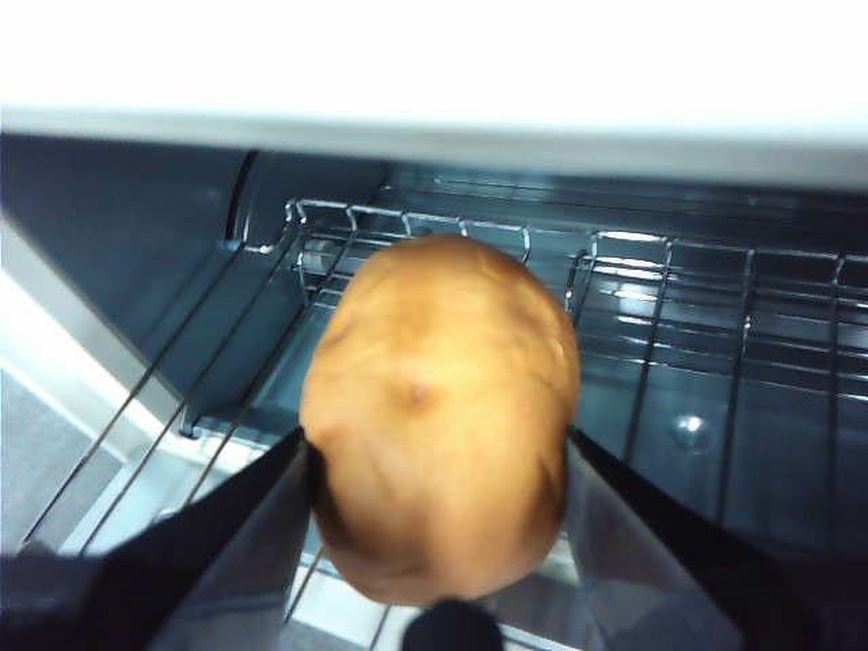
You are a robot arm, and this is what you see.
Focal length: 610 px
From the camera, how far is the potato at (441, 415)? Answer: 107 millimetres
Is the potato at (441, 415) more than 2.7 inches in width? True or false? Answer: false
